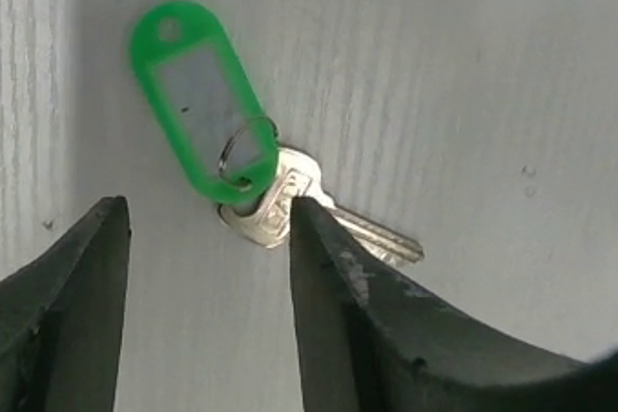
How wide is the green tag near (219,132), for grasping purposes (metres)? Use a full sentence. A gripper closing on the green tag near (219,132) needs an opening of about 0.022 m.
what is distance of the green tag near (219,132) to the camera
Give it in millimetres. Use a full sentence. The distance from the camera to the green tag near (219,132) is 163 mm.
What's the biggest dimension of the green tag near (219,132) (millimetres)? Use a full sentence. Measured end to end, the green tag near (219,132) is approximately 49 mm.
